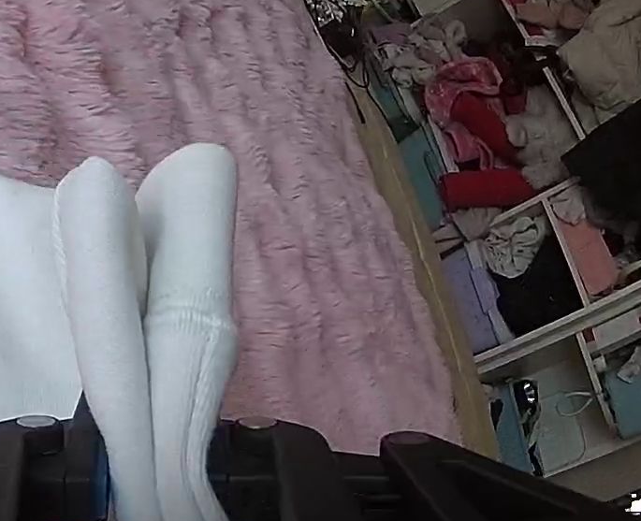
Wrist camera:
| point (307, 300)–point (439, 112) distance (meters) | 1.89 |
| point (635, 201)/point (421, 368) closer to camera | point (421, 368) |
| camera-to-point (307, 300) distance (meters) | 0.47 |
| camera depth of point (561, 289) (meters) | 2.01 |
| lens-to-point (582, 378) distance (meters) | 2.14 |
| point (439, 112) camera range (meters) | 2.24 |
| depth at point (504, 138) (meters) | 2.17 |
